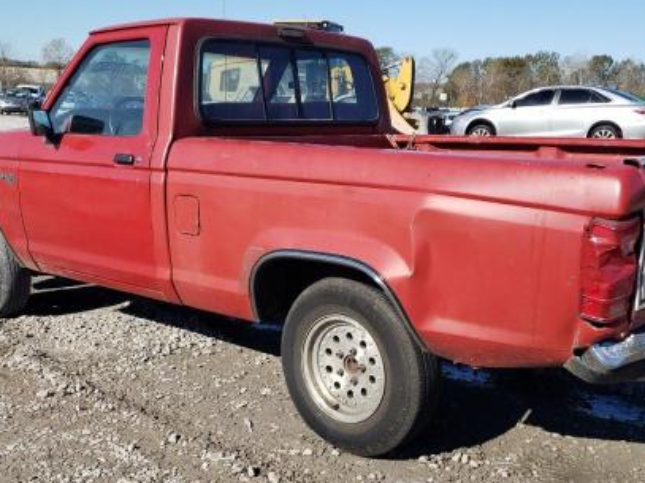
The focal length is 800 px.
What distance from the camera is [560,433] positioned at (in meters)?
3.97

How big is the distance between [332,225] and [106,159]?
1.64 meters

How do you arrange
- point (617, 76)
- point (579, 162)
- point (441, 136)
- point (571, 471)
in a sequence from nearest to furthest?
point (579, 162) < point (571, 471) < point (441, 136) < point (617, 76)

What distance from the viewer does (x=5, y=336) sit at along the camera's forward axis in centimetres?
542

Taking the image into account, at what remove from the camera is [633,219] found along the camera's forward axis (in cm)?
280

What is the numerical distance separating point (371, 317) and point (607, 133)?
15.4 meters

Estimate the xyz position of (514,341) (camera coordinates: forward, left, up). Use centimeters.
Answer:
(304, -73, -38)

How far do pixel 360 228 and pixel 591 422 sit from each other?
1.74 meters

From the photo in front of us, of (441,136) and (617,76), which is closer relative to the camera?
(441,136)

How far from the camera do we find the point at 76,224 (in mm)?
4748

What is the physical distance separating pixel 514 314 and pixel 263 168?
135 centimetres

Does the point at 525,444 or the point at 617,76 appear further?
the point at 617,76

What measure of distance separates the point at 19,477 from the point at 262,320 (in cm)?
129

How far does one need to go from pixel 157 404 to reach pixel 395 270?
1736mm

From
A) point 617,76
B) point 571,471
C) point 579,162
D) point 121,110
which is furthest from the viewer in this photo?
point 617,76

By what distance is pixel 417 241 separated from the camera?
3.18 m

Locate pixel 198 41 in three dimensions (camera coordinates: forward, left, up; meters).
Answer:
(4.35, 0.66, 1.07)

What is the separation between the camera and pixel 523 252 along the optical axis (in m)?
2.93

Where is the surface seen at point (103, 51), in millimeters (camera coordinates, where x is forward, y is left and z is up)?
(4778, 1289, 1121)

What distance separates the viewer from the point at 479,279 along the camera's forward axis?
10.0ft

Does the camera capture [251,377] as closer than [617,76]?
Yes

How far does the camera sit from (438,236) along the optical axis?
3129 millimetres

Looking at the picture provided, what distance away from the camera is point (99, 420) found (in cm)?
408
